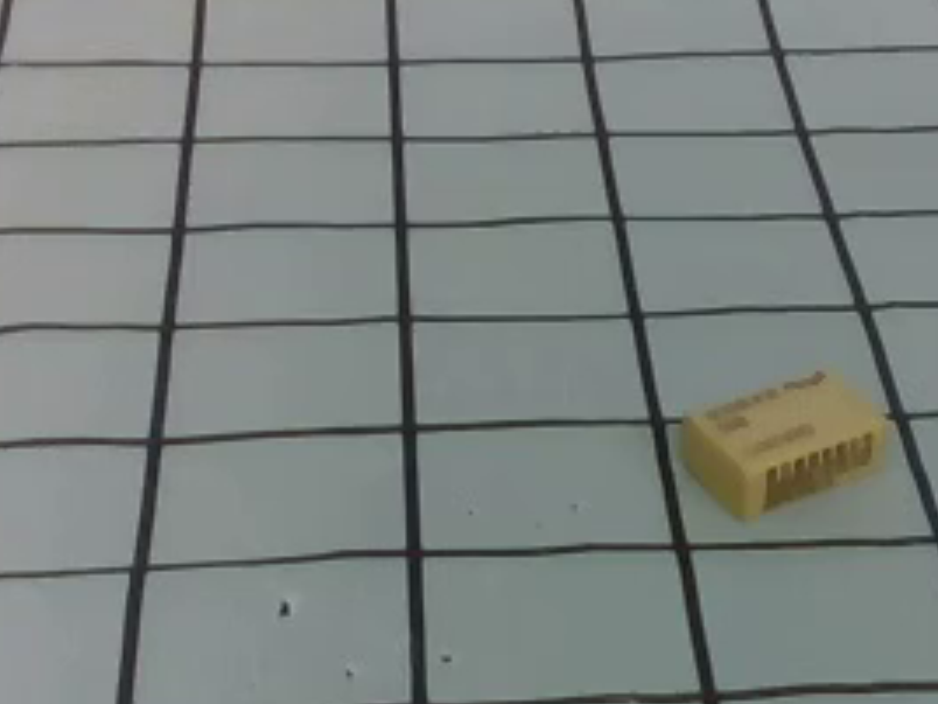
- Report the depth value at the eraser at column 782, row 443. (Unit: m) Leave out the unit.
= 0.41
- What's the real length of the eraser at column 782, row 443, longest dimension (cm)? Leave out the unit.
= 4
